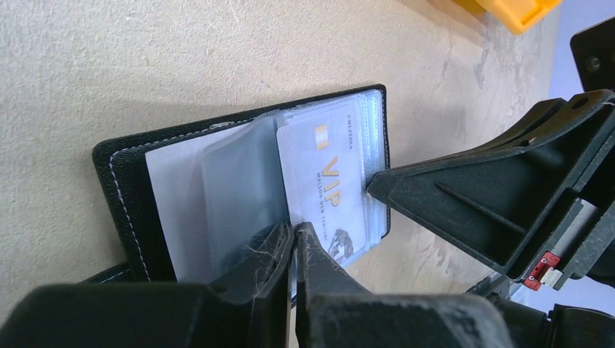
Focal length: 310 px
Relative to the camera, the pale VIP card at x=326, y=181 sits at a depth of 16 cm.
A string stretched from the card holder at x=123, y=181 to pixel x=338, y=245 would measure 11 cm.
By my estimate, pixel x=201, y=64 is 12 cm from the camera.
Along the camera's viewing axis, the card holder at x=123, y=181 is 10 cm out.
